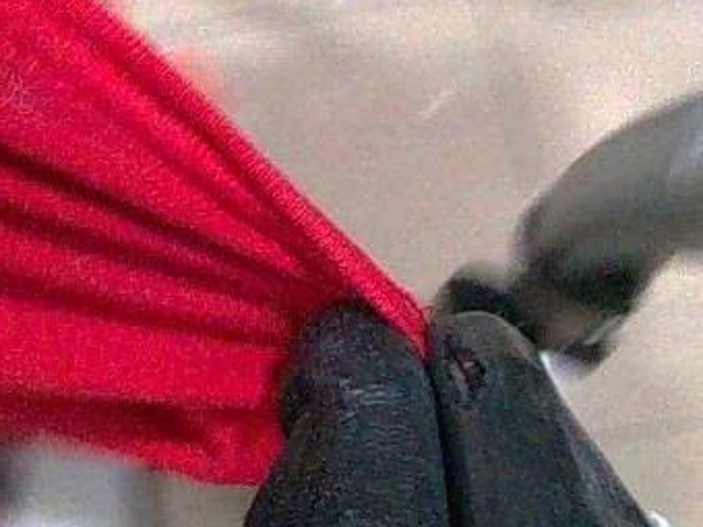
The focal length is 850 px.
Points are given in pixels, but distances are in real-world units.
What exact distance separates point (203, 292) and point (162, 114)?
21 mm

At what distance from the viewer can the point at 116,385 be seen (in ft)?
0.32

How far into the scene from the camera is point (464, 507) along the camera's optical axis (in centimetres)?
6.4

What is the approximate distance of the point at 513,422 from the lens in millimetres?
68

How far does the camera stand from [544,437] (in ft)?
0.22

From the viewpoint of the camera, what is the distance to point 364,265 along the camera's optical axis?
0.09 metres

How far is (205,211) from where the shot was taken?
0.09m

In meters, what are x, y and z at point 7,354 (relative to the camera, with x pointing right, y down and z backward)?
(-0.038, 0.010, -0.092)

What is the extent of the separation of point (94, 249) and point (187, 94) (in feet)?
0.07

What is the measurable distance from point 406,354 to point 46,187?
0.139 ft

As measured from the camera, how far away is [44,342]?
0.09 m

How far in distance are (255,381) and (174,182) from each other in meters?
0.03

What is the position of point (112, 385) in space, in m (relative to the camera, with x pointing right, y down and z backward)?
(-0.028, 0.014, -0.096)

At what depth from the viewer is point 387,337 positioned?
0.08 m

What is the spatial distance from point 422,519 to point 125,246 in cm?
4.8

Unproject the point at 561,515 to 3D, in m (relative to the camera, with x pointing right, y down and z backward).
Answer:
(0.015, 0.019, -0.061)

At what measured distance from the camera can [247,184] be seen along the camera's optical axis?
0.09m
